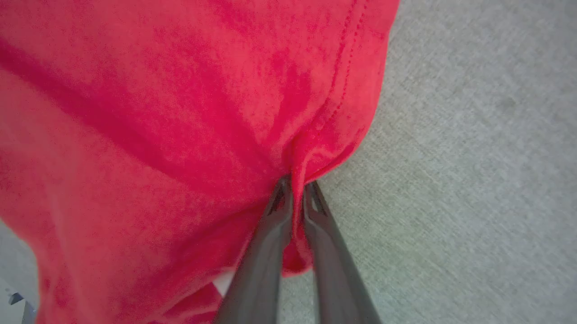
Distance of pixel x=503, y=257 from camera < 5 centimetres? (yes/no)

No.

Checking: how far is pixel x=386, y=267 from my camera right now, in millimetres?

94

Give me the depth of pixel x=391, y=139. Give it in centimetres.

8.9

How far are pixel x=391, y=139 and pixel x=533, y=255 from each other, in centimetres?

8.1

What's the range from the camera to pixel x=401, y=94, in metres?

0.087

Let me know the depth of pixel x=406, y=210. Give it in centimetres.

9.1

